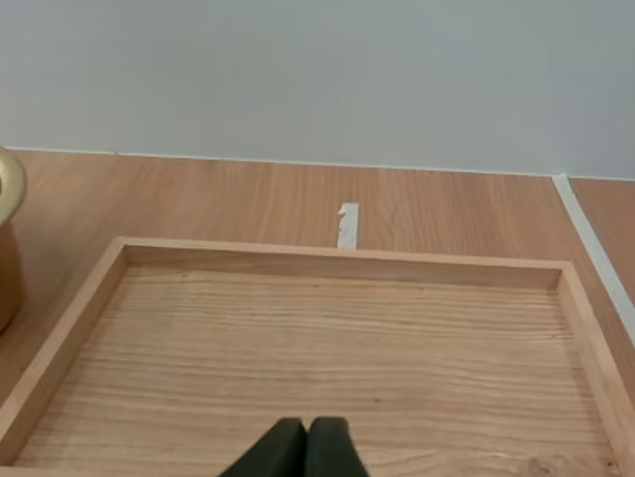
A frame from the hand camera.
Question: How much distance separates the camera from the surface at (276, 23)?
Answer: 41.8 centimetres

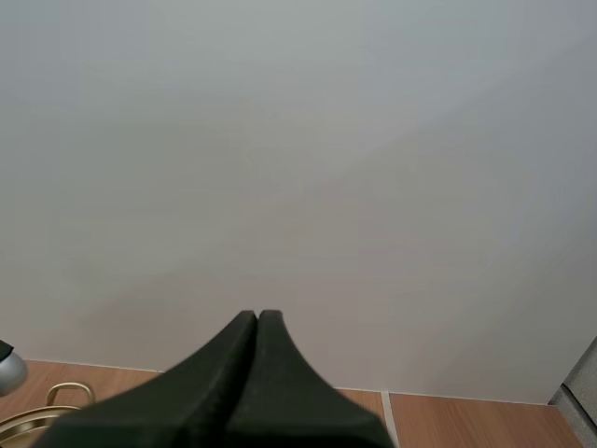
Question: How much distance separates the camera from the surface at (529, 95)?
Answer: 33.0 centimetres

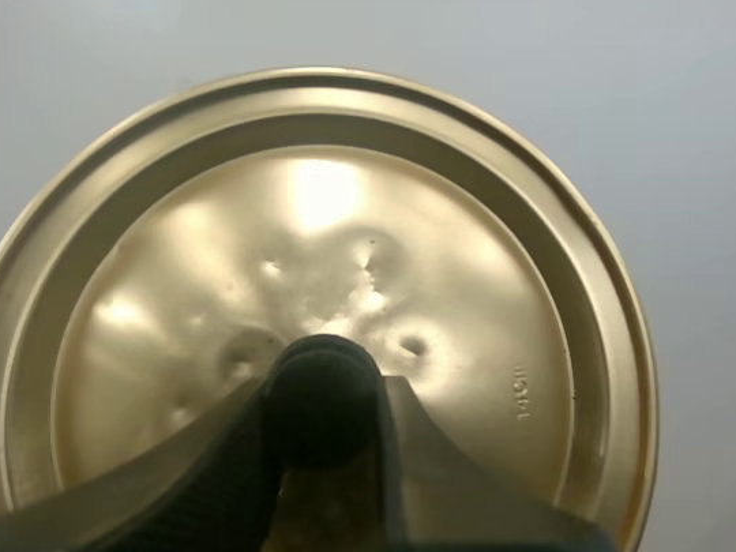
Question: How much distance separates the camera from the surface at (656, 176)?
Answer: 40.3 centimetres

